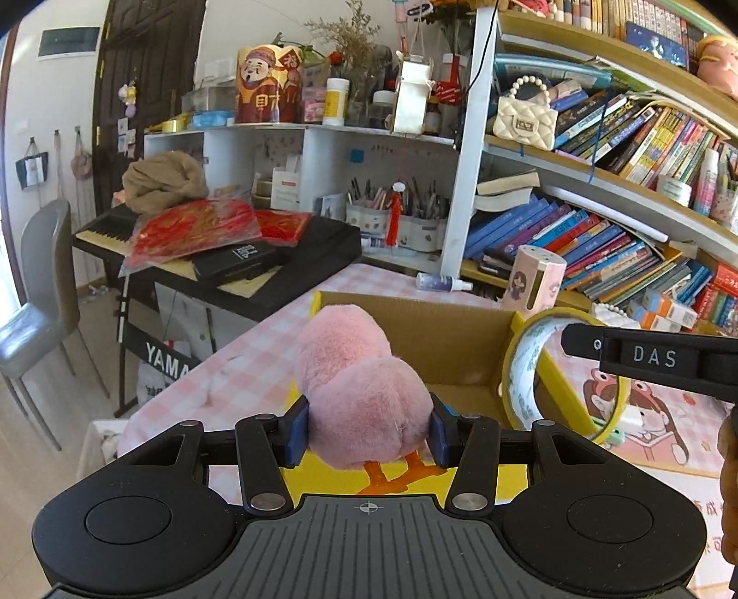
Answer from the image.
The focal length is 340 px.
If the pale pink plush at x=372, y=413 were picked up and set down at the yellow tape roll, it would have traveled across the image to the right.
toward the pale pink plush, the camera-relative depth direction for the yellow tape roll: closer
